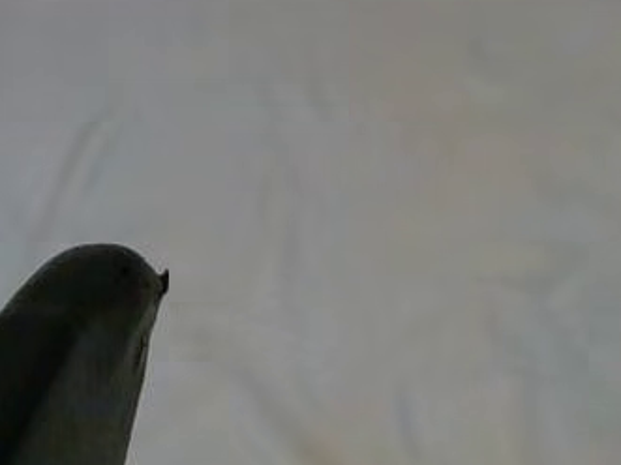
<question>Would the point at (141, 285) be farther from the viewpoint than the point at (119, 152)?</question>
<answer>no</answer>
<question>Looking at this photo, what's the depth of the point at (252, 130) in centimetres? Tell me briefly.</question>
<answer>40.2 cm from the camera.</answer>
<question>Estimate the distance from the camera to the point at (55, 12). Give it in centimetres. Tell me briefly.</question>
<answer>Roughly 48.4 cm from the viewpoint.</answer>
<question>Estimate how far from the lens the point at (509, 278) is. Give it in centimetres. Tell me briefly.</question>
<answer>About 32.9 cm from the camera.</answer>
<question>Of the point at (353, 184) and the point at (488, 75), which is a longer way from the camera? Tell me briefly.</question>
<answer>It's the point at (488, 75).</answer>
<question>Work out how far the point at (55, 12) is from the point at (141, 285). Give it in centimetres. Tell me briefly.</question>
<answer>My estimate is 43.6 cm.</answer>
